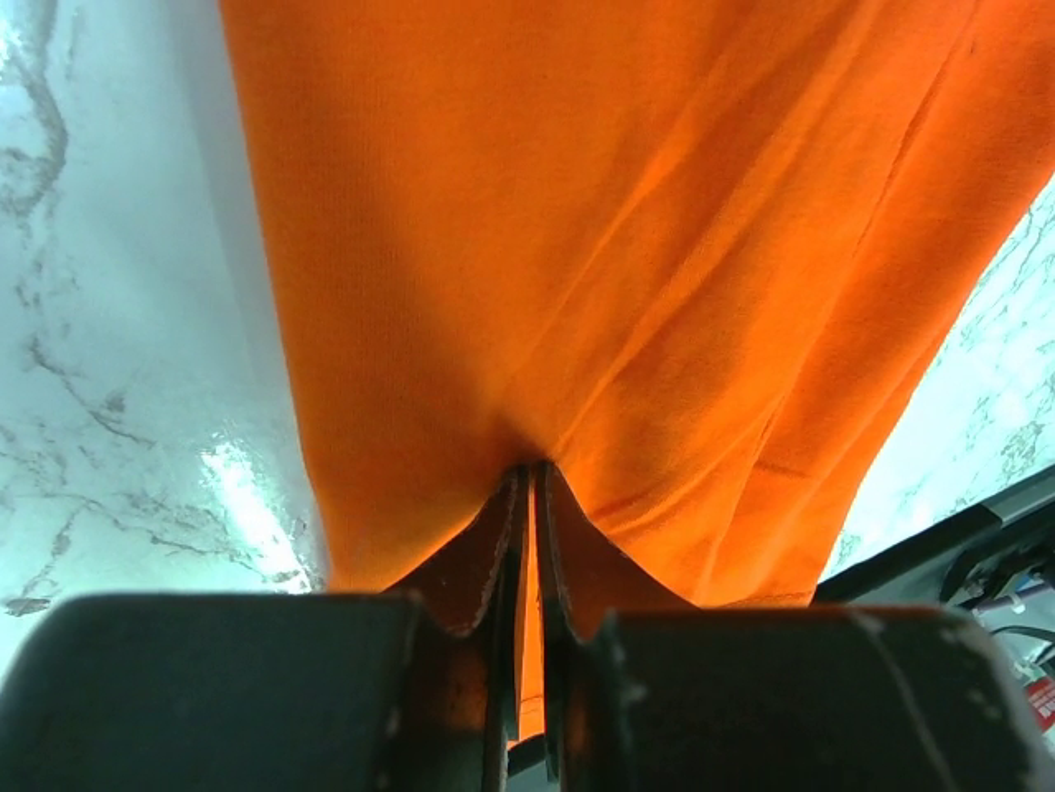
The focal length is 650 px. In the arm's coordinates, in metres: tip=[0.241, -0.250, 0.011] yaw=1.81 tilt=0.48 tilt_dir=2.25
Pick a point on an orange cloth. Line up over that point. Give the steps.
Orange cloth: pixel (661, 246)
Where the gripper would land: (523, 470)
Gap right in the image ≈ 0.031 m
Gap up in the image ≈ 0.049 m
Image right, in the arm's axes = (cos(yaw), sin(yaw)) = (cos(1.81), sin(1.81)) = (-0.237, 0.972)
Image up, in the arm's axes = (-sin(yaw), cos(yaw)) = (-0.972, -0.237)
Move = gap right × image right + gap up × image up = 0.031 × (-0.237, 0.972) + 0.049 × (-0.972, -0.237) = (-0.055, 0.019) m
Goal = tip + move = (0.241, -0.250) + (-0.055, 0.019) = (0.186, -0.231) m
Length of the move = √((-0.055)² + 0.019²) = 0.058 m
Lined up to begin with (within 0.02 m)? 0.058 ≥ 0.02, so no
